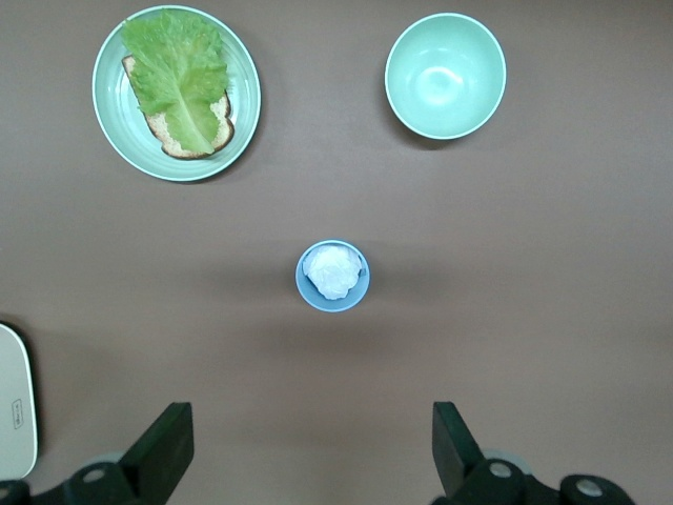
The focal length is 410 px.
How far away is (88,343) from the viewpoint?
562 mm

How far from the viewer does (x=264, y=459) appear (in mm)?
591

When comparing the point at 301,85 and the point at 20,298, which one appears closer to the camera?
the point at 301,85

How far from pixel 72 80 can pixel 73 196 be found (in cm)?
14.4

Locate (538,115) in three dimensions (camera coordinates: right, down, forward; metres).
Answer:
(0.253, -0.180, 0.514)

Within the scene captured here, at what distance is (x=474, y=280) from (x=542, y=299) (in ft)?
0.320

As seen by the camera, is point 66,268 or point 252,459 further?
point 252,459

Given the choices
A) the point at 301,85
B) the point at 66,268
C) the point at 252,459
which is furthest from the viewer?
the point at 252,459

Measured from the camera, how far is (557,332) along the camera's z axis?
1.838ft

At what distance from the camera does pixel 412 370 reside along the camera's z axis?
0.569m

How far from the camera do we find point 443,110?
1.634ft

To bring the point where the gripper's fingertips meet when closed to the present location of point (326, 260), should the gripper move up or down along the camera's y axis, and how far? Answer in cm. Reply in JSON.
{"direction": "up", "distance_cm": 5.8}

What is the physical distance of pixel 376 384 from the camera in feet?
1.876

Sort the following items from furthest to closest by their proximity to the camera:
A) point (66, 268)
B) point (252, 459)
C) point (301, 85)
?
1. point (252, 459)
2. point (66, 268)
3. point (301, 85)

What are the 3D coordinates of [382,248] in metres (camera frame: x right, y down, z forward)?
(0.056, -0.011, 0.541)

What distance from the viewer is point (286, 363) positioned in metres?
0.567

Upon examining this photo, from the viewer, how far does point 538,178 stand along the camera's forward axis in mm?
526

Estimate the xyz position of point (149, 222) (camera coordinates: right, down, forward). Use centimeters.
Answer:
(-25.0, -4.6, 53.5)

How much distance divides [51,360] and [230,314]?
0.870 ft

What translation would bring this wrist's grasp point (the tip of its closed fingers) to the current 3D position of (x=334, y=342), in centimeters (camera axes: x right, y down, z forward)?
(0.4, 5.5, 39.8)

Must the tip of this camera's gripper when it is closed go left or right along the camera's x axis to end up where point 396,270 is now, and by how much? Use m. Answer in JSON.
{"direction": "right", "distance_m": 0.087}

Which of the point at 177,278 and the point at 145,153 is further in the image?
the point at 177,278

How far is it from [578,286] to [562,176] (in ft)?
0.497

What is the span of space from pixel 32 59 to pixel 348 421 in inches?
24.64

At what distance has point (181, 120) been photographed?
1.544ft

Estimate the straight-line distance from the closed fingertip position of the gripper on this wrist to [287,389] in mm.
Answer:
432

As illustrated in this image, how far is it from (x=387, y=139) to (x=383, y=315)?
23.2cm
